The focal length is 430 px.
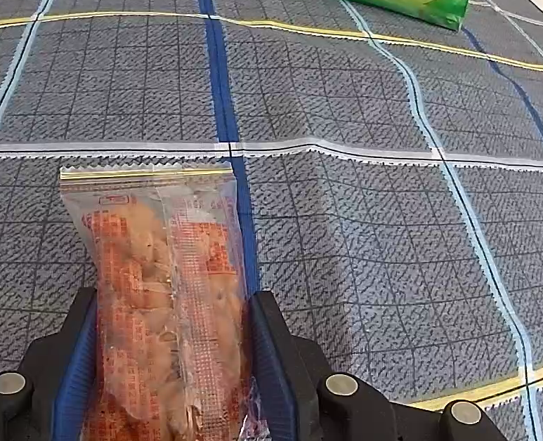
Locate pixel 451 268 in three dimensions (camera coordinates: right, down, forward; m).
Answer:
(0.071, 0.019, 0.159)

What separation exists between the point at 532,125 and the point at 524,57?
111 millimetres

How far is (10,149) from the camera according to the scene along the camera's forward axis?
151 millimetres

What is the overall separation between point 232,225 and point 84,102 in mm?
101

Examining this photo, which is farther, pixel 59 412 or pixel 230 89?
pixel 230 89

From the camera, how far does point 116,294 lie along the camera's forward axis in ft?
0.347

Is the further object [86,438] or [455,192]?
[455,192]

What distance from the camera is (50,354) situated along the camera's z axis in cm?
8.0

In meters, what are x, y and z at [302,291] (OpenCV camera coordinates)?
(0.011, 0.023, 0.141)

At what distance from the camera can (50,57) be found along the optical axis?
7.55 inches

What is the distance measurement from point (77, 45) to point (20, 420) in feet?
0.655

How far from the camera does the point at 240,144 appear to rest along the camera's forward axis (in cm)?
17.6

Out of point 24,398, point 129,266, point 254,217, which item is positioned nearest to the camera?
point 24,398

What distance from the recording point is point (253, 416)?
101 millimetres

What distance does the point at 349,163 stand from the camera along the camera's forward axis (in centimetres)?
18.1

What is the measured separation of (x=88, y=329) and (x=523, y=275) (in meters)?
0.169

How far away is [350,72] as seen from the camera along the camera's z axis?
0.224m

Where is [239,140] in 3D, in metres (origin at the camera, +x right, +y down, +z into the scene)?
(-0.013, -0.033, 0.177)

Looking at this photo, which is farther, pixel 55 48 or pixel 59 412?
pixel 55 48

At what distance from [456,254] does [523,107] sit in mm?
156

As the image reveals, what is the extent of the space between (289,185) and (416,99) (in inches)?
4.17

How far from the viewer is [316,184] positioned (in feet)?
0.558

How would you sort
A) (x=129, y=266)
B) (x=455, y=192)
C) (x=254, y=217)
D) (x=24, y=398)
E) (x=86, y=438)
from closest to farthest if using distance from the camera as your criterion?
1. (x=24, y=398)
2. (x=86, y=438)
3. (x=129, y=266)
4. (x=254, y=217)
5. (x=455, y=192)
